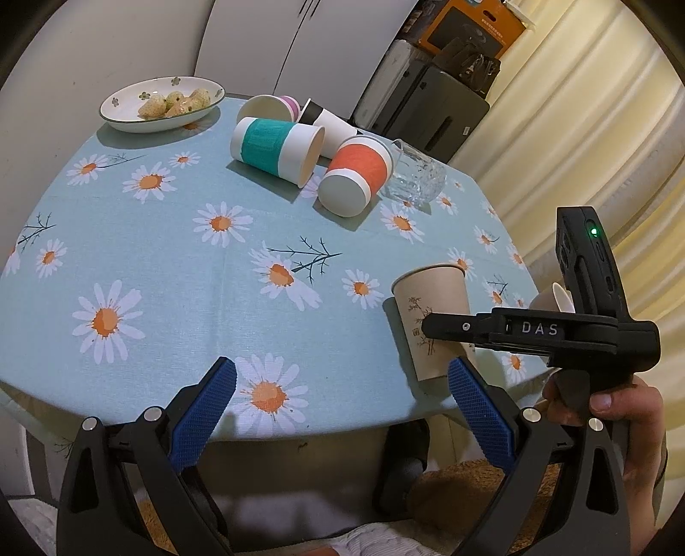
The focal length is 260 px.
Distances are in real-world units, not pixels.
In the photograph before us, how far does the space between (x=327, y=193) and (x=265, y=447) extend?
514 millimetres

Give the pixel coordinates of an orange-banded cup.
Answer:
(355, 175)

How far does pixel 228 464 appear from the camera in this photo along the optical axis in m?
0.421

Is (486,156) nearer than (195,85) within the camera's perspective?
No

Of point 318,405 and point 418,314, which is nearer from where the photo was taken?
point 318,405

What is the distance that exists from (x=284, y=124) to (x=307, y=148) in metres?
0.044

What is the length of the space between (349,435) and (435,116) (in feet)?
4.186

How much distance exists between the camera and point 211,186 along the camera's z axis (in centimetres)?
23.7

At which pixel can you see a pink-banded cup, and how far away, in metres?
[274, 107], 0.259 metres

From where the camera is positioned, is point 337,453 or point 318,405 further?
point 337,453

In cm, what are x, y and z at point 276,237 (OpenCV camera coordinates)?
(-6.3, -4.6, 23.8)

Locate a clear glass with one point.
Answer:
(412, 175)

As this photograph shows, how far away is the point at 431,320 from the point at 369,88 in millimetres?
1608

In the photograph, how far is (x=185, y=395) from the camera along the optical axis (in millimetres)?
76

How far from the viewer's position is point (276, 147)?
0.235m

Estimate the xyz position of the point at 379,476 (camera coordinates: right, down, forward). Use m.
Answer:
(0.085, 0.464, 0.523)

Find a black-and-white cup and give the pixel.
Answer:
(329, 122)

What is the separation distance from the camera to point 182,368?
0.146m

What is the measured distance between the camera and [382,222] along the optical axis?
317 millimetres

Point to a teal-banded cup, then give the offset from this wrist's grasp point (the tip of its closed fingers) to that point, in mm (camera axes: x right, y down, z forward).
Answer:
(278, 147), offset (-66, -175, 104)

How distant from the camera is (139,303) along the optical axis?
152 mm

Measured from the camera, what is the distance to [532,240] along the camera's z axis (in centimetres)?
83.8
